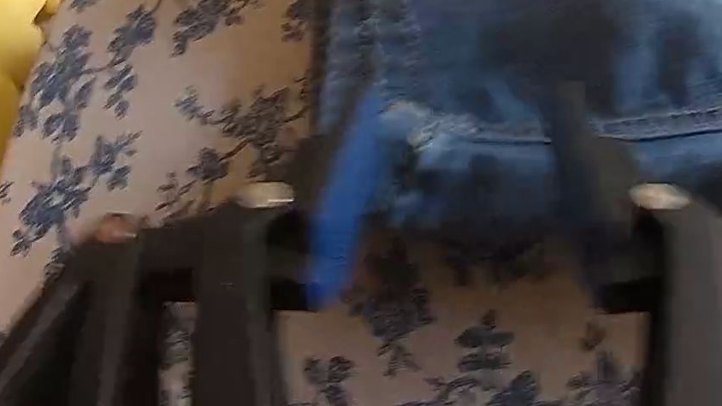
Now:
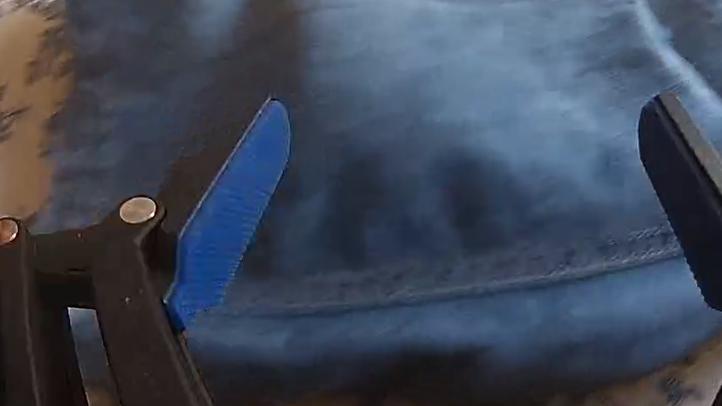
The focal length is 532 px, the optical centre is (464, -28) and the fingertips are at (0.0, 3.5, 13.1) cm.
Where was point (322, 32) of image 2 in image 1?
out of view
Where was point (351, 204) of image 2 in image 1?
[671, 56]
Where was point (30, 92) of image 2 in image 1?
out of view
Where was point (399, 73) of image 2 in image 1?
out of view
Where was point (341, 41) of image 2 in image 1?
out of view
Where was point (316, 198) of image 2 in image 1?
[645, 51]
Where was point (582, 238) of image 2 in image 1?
out of view
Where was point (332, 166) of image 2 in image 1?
[655, 26]
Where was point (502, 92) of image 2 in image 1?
out of view
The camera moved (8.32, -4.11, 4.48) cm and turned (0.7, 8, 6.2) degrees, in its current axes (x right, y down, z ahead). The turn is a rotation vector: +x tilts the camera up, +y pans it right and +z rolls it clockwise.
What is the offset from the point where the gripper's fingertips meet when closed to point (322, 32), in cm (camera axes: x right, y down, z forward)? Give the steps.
Same point in image 1: out of view, so can't triangulate
Depth ≈ 17.9 cm
Right of the camera = (x - centre x) × depth / focal length = (322 - 464) × 17.9 / 532 = -4.8 cm
Down from the camera = (y - centre y) × depth / focal length = (32 - (-28)) × 17.9 / 532 = 2.0 cm
Offset = (right, down, depth) - fingertips = (-4.8, 2.0, 17.9) - (0.0, 3.5, 13.1) = (-4.8, -1.5, 4.8) cm
Between the fingers? no
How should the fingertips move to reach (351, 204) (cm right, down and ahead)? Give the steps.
Same point in image 1: (671, 56)
Lens distortion: too large to triangulate
Depth ≈ 13.8 cm
Right of the camera ≈ -3.2 cm
Down from the camera ≈ 6.6 cm
Offset = (right, down, depth) - fingertips = (-3.2, 6.6, 13.8) - (0.0, 3.5, 13.1) = (-3.2, 3.1, 0.7) cm
Between the fingers? no
